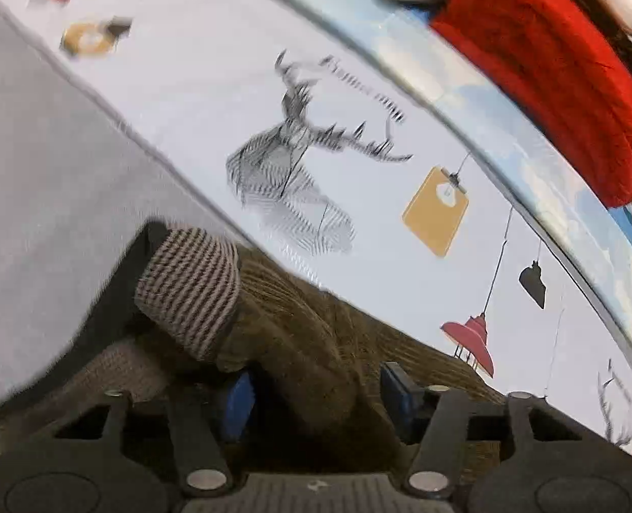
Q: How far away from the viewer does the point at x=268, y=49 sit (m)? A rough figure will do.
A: 0.37 m
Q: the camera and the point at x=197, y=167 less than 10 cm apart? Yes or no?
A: no
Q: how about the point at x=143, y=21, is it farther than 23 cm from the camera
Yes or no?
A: yes
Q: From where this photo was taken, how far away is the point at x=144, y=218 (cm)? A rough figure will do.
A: 24 cm
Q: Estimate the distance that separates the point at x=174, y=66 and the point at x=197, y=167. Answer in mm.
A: 124 mm
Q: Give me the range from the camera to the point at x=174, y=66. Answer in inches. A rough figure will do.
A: 12 in
